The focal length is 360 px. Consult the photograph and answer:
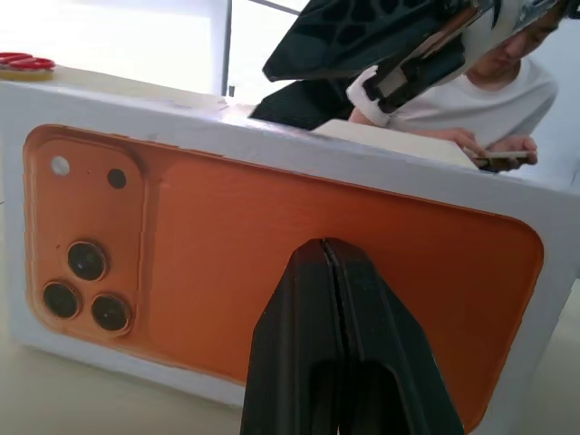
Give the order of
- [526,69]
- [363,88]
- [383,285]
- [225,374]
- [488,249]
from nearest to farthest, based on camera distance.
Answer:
[383,285] < [488,249] < [225,374] < [363,88] < [526,69]

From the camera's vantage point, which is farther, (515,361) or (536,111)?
(536,111)

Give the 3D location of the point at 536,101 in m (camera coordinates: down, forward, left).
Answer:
(-0.302, 0.909, -0.633)

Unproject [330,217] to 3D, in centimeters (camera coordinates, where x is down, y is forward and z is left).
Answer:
(-0.1, 10.5, -1.2)

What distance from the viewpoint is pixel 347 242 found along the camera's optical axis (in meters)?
0.10

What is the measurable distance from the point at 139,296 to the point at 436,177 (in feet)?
0.34

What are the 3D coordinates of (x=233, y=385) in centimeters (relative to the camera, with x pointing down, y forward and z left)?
(6.0, 12.8, 2.1)

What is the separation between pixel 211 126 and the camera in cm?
10.5

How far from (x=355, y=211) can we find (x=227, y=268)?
0.04m

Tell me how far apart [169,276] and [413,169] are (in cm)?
8.5

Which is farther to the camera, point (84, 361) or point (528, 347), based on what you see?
point (84, 361)

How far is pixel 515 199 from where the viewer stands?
9.8cm

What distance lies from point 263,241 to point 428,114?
0.96 m

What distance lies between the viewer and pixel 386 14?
116mm

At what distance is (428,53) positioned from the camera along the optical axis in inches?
5.54

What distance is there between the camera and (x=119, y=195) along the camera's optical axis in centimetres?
11.7

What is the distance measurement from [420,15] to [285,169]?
0.07 metres

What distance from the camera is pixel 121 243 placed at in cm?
12.1

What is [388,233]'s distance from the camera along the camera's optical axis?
0.339ft

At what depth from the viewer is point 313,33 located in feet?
0.38

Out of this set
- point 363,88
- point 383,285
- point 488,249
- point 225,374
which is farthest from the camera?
point 363,88

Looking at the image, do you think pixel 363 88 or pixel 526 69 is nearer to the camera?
pixel 363 88
